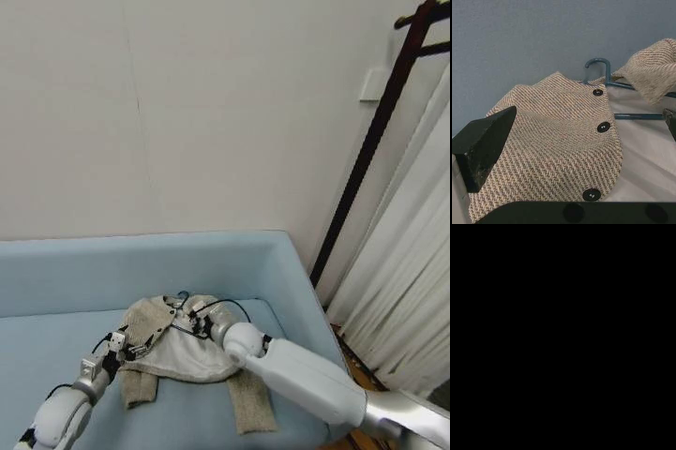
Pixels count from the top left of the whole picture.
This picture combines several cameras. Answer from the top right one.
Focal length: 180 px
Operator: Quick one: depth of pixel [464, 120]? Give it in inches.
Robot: 14.1 in or so.
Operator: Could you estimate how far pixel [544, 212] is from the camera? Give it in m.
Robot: Around 0.052 m.
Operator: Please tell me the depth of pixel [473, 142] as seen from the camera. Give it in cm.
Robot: The camera is 8.3 cm from pixel [473, 142].
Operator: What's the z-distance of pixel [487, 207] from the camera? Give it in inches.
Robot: Depth: 6.3 in.
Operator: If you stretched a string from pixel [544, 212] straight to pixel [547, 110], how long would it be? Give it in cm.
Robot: approx 23.9 cm
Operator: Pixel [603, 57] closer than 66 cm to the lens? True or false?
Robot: True
